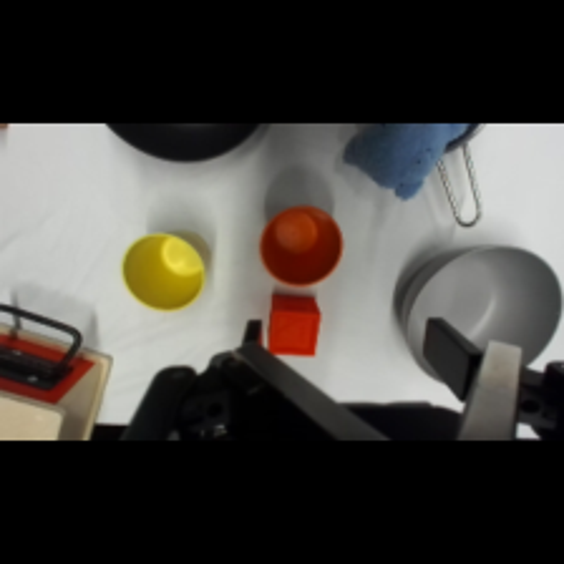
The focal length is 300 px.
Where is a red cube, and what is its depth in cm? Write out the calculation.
Location: (295, 323)
Edge pixels: (291, 352), (297, 295)
Size in pixels = sqrt((297 - 291)**2 + (352 - 295)**2) = 57 px
Physical size ~ 7.1 cm
Distance = focal length * physical size / size in pixels = 300 * 7.1 / 57 = 37.4 cm
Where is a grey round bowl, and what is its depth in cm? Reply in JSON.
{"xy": [484, 295], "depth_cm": 39.7}
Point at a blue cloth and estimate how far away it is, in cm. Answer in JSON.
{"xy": [401, 157], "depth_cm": 25.6}
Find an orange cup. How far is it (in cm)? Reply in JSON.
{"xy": [300, 245], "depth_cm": 36.8}
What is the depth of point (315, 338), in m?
0.358
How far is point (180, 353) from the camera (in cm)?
40.9
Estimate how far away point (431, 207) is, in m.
0.364
